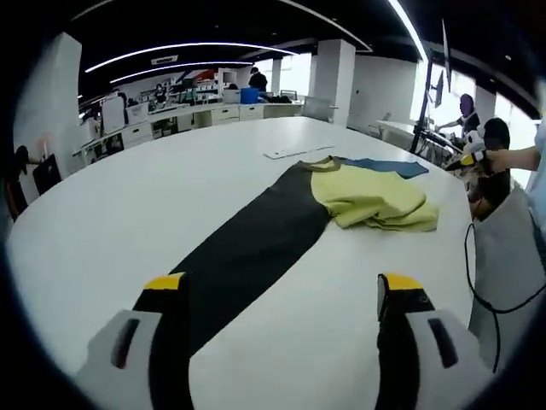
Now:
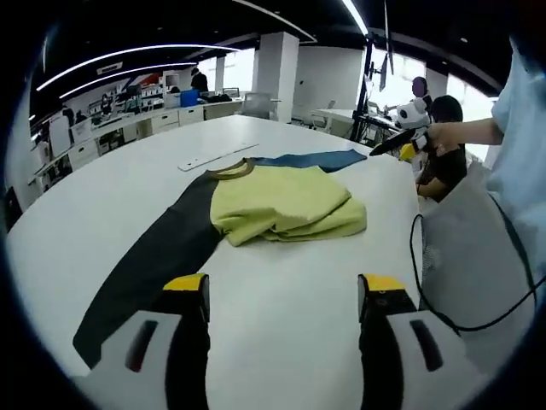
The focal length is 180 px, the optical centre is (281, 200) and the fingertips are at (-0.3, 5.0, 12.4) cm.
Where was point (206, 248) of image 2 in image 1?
[321, 226]
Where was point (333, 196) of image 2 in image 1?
[415, 196]
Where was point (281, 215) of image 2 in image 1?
[387, 204]
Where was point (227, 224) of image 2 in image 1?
[337, 207]
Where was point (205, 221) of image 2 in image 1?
[313, 203]
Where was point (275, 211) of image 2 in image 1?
[383, 200]
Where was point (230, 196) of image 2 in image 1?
[329, 185]
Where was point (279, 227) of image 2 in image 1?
[381, 215]
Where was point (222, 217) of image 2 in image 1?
[330, 201]
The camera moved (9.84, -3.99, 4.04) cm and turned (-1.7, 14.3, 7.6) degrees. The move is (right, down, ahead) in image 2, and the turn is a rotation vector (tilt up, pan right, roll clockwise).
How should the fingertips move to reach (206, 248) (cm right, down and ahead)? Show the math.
Match in image 1: (321, 226)
Lens distortion: too large to triangulate
Estimated depth ≈ 23.5 cm
Right of the camera ≈ -10.8 cm
Down from the camera ≈ 6.9 cm
From the fingertips = (right, down, depth) - fingertips = (-10.8, 6.9, 23.5) - (-0.3, 5.0, 12.4) = (-10.5, 1.9, 11.1) cm
Would closing now pinch that exact spot? no
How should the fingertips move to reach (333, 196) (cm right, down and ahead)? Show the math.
Match in image 1: (415, 196)
Lens distortion: too large to triangulate
Estimated depth ≈ 32.1 cm
Right of the camera ≈ 9.5 cm
Down from the camera ≈ -0.8 cm
From the fingertips = (right, down, depth) - fingertips = (9.5, -0.8, 32.1) - (-0.3, 5.0, 12.4) = (9.8, -5.8, 19.7) cm
Would closing now pinch that exact spot? no
